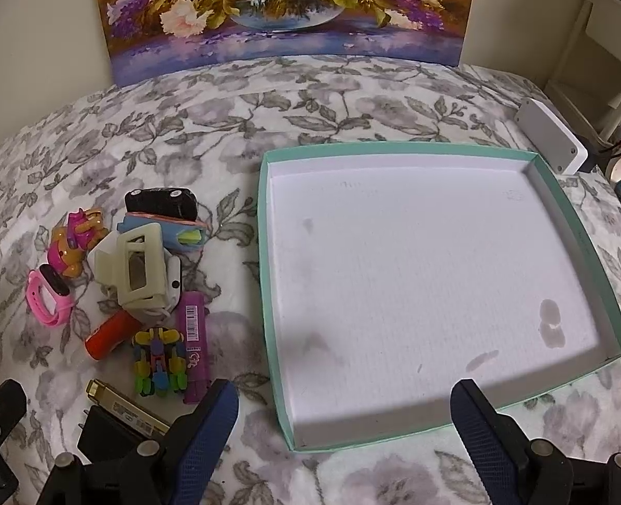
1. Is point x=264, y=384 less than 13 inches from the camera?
Yes
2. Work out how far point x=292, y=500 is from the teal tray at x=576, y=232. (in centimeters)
As the crow flies, point x=292, y=500 to the teal tray at x=576, y=232 is 34.0 centimeters.
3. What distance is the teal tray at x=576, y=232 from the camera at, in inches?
Measured from the camera, the teal tray at x=576, y=232 is 9.2 inches away.
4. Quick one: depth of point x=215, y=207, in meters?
The camera is separated from point x=215, y=207 by 0.278 meters.
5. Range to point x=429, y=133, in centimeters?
The estimated depth of point x=429, y=133 from the camera is 33.1 centimeters.
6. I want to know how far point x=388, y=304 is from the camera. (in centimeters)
Along the camera's viewing axis, point x=388, y=304 is 22.1 centimeters out.
